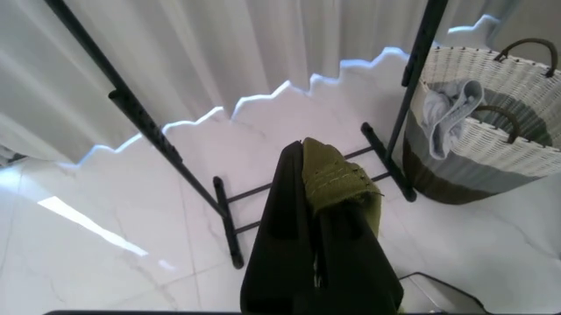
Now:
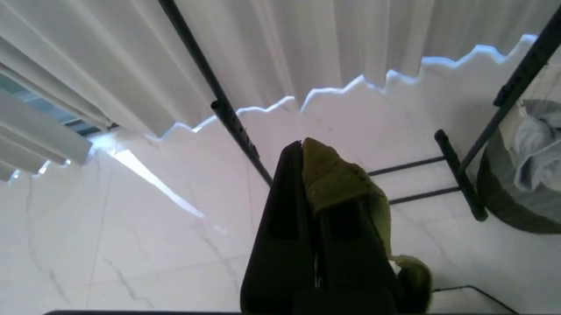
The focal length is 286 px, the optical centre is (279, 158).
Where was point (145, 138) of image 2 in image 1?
[59, 167]
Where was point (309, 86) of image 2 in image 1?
[237, 94]
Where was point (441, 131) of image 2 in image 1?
[366, 124]
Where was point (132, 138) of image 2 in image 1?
[42, 169]
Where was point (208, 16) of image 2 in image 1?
[115, 22]
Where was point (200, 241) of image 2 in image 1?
[130, 271]
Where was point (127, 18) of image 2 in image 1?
[14, 24]
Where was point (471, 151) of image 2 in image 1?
[392, 136]
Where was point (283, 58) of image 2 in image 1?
[205, 65]
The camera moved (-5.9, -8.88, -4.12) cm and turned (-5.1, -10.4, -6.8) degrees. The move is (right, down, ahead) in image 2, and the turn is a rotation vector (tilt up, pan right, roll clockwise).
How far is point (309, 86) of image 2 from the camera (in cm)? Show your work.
Same point in image 1: (237, 94)
Lens distortion: small
Without the rotation = (237, 94) rotated by (5.1, 10.4, 6.8) degrees = (298, 66)
Parallax in y = 66 − 86 = -20 px
Pixels from centre = 66 − 158 = -92 px
Depth = (focal length × move down − pixels from centre × move ahead) ÷ parallax = (286 × (-8.88) − (-92) × (-4.12)) ÷ (-20) = (-2539.68 − 379.04) ÷ (-20) = -2918.72 ÷ (-20) = 145.9 cm
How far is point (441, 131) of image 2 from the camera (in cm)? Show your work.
Same point in image 1: (366, 124)
Lens distortion: small
Without the rotation = (366, 124) rotated by (5.1, 10.4, 6.8) degrees = (434, 109)
Parallax in y = 109 − 131 = -22 px
Pixels from centre = 109 − 158 = -49 px
Depth = (focal length × move down − pixels from centre × move ahead) ÷ parallax = (286 × (-8.88) − (-49) × (-4.12)) ÷ (-22) = (-2539.68 − 201.88) ÷ (-22) = -2741.56 ÷ (-22) = 124.6 cm
